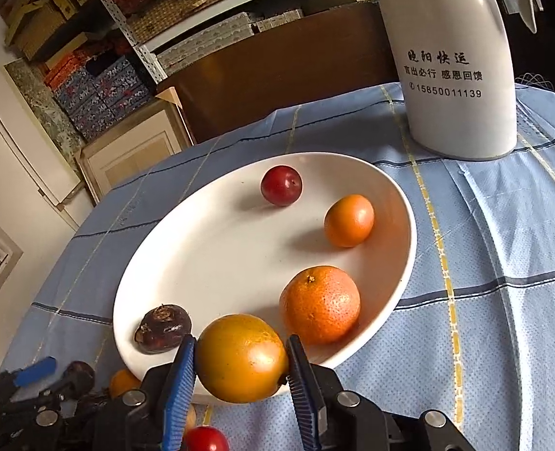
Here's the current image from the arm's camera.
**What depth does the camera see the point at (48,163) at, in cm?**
111.9

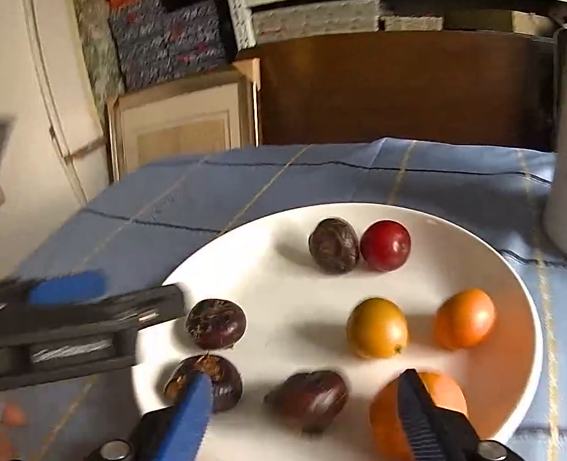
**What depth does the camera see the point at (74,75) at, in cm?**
121.6

